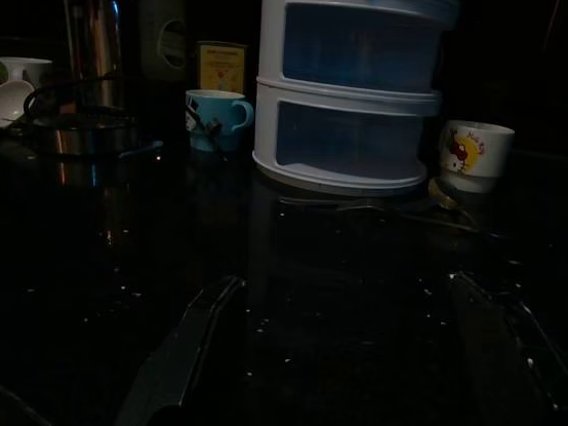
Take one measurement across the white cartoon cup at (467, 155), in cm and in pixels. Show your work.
Actual size ~ 8.4 cm
Opposite edges: (440, 150), (505, 163)
Size in pixels = sqrt((505 - 440)**2 + (163 - 150)**2) = 66 px
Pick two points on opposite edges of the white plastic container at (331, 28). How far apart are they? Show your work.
Actual size ~ 22.5 cm
Opposite edges: (261, 22), (440, 38)
Size in pixels = sqrt((440 - 261)**2 + (38 - 22)**2) = 180 px
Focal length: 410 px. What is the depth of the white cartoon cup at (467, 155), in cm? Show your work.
Depth = focal length * actual size / size in pixels = 410 * 8.4 / 66 = 52.2 cm
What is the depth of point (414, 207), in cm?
46.7
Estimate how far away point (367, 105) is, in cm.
44.6
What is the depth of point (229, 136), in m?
0.60
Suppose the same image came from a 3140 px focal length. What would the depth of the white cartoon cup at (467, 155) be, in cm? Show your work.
Depth = focal length * actual size / size in pixels = 3140 * 8.4 / 66 = 399.6 cm
